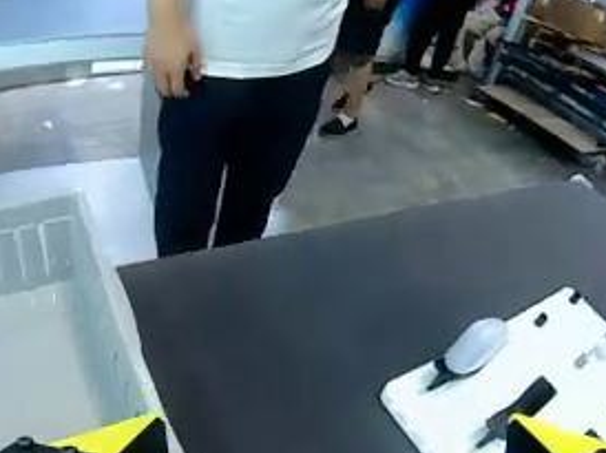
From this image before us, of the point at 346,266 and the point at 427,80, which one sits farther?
the point at 427,80

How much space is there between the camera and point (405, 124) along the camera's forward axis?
2516 millimetres

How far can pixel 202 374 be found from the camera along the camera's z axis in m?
0.301

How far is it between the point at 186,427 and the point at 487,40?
3.621 meters

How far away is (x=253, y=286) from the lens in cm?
38.2

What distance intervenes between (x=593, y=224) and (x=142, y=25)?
0.981 m

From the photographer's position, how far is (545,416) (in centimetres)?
31.8

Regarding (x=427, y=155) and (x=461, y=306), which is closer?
(x=461, y=306)

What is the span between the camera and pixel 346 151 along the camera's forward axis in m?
2.110

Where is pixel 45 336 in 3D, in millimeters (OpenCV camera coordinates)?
(-192, 79, 301)

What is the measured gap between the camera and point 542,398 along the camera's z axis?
29.5cm

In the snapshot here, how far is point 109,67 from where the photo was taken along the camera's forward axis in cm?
245.3

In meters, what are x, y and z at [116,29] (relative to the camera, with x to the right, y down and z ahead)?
(-0.404, -0.423, 0.880)

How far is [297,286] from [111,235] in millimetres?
1057

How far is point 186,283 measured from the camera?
14.46 inches

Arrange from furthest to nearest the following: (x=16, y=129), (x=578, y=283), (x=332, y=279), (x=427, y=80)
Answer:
(x=427, y=80), (x=16, y=129), (x=578, y=283), (x=332, y=279)

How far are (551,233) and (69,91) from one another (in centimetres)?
238.2

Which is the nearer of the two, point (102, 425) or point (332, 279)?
point (102, 425)

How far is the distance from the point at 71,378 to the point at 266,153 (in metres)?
0.666

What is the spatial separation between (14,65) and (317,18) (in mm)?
614

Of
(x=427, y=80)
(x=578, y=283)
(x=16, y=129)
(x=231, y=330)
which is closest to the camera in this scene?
(x=231, y=330)

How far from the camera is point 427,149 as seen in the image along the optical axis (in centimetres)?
231.6

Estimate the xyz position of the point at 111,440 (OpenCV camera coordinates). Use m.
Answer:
(-0.042, 0.045, 0.087)
